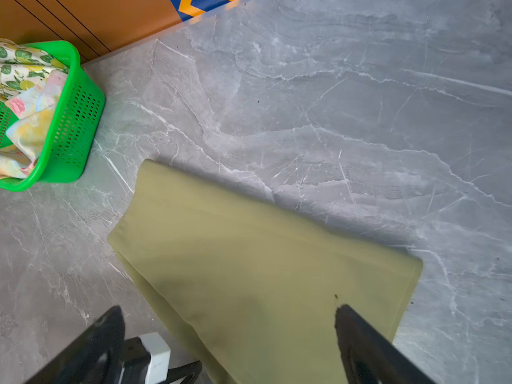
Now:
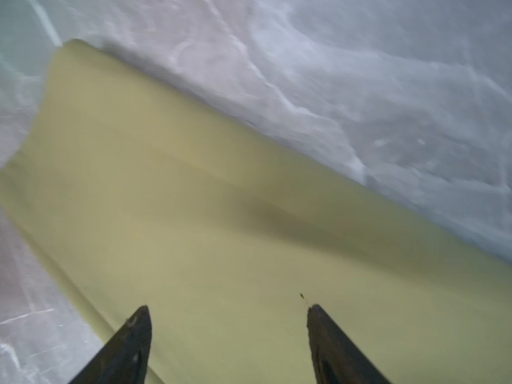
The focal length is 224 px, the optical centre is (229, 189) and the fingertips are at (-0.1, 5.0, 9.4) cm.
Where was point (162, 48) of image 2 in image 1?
[166, 160]
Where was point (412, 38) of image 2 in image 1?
[279, 120]
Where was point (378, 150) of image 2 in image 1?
[276, 179]
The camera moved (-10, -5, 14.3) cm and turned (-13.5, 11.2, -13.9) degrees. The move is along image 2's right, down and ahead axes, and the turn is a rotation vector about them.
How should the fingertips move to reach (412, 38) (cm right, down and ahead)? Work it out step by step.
In image 1: (279, 120)
Lens distortion: small
Without the rotation = (279, 120) rotated by (13.5, -11.2, 13.9) degrees = (260, 71)
Disparity in x = 260 - 412 = -152 px
Pixels from centre = 260 - 229 = 31 px
Depth = (focal length × move right - pixels from centre × move ahead) / disparity = (224 × (-10) - 31 × 14.3) / (-152) = (-2240 - 443.3) / (-152) = -2683.3 / (-152) = 17.7 cm
Right of the camera ≈ 14.6 cm
Down from the camera ≈ -11.2 cm
Offset = (right, down, depth) - fingertips = (14.6, -11.2, 17.7) - (-0.1, 5.0, 9.4) = (14.7, -16.2, 8.3) cm
Would closing now pinch that exact spot? no
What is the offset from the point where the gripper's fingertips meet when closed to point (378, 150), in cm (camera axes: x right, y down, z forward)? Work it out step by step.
In image 1: (276, 179)
Lens distortion: small
Without the rotation = (276, 179) rotated by (13.5, -11.2, 13.9) degrees = (240, 132)
Disparity in x = 240 - 378 = -138 px
Pixels from centre = 240 - 229 = 11 px
Depth = (focal length × move right - pixels from centre × move ahead) / disparity = (224 × (-10) - 11 × 14.3) / (-138) = (-2240 - 157.3) / (-138) = -2397.3 / (-138) = 17.4 cm
Right of the camera ≈ 11.6 cm
Down from the camera ≈ -2.8 cm
Offset = (right, down, depth) - fingertips = (11.6, -2.8, 17.4) - (-0.1, 5.0, 9.4) = (11.7, -7.8, 8.0) cm
Would closing now pinch that exact spot? no
